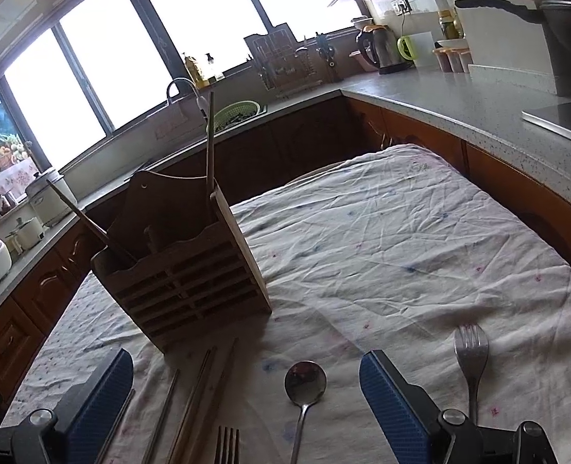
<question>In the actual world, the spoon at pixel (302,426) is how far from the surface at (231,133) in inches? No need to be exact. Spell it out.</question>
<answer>Fifty-two inches</answer>
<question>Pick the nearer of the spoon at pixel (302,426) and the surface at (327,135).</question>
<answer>The spoon at pixel (302,426)</answer>
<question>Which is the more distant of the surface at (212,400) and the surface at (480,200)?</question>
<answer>The surface at (480,200)</answer>
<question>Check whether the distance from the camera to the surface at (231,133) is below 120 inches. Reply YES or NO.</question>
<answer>YES</answer>
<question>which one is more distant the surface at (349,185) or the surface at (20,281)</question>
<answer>The surface at (20,281)</answer>
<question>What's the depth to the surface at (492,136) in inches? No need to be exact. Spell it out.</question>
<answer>Fifteen inches</answer>
